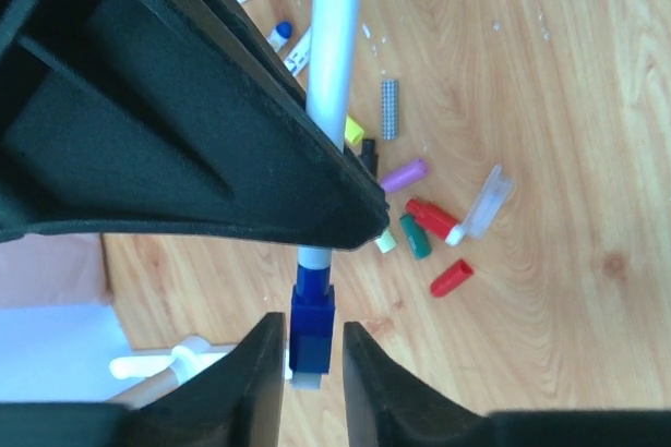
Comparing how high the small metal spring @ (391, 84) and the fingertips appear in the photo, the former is higher.
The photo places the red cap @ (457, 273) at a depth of 30.2 cm.
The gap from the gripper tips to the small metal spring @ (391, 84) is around 19.1 cm.
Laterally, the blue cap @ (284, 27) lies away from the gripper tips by 2.3 cm to the left.
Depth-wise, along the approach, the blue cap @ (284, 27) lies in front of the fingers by 24.0 cm.
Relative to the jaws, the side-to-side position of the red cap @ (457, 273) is 9.1 cm to the right.
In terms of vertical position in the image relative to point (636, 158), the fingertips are further down.
